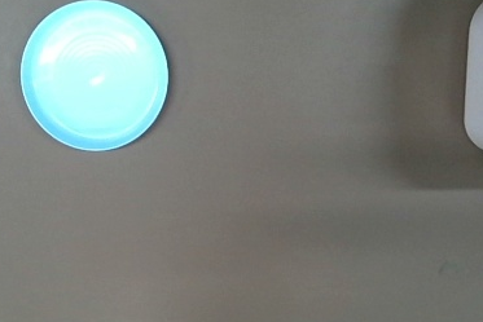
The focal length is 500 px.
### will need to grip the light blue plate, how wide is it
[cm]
approx. 18 cm

